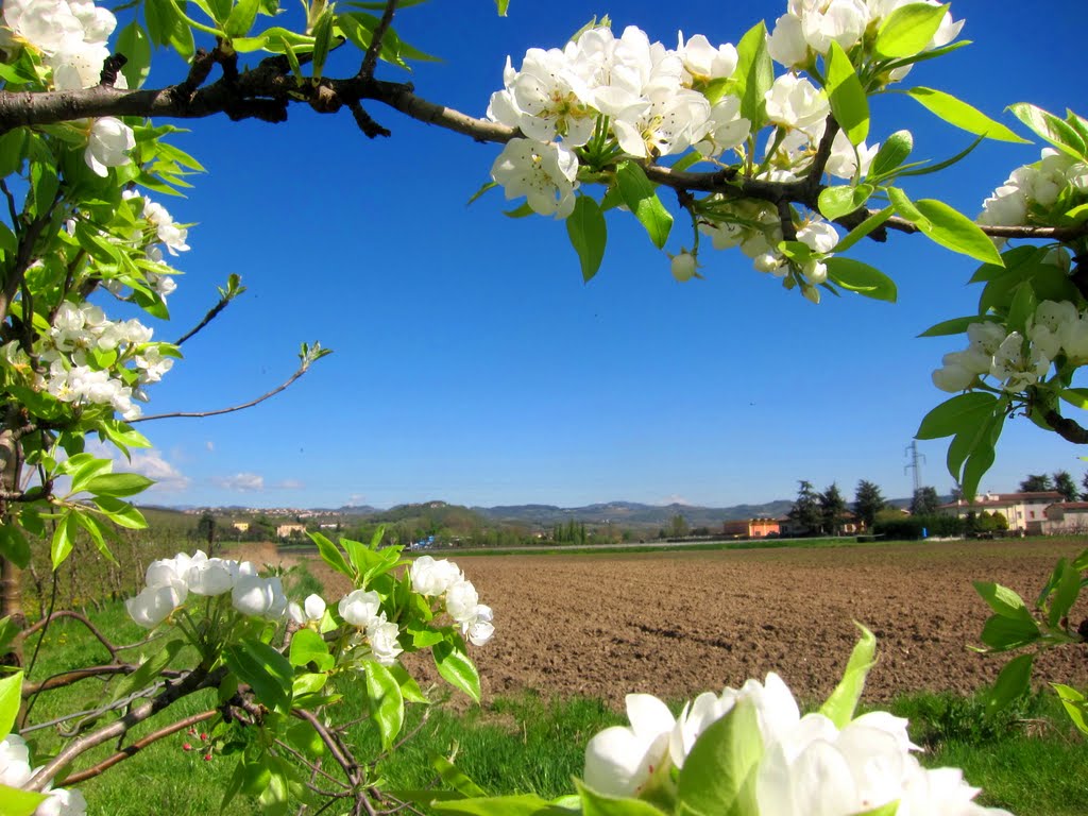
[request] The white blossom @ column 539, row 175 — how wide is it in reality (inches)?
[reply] It's about 1.4 in across.
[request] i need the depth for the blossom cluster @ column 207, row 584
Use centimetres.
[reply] 41.9 cm from the camera.
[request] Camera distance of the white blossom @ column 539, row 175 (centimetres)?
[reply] I'd estimate 34.1 cm.
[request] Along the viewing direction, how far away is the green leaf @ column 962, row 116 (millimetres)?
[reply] Around 324 mm.
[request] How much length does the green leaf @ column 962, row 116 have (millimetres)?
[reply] My estimate is 53 mm.
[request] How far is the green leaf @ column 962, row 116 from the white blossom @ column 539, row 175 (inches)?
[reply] About 6.7 in.
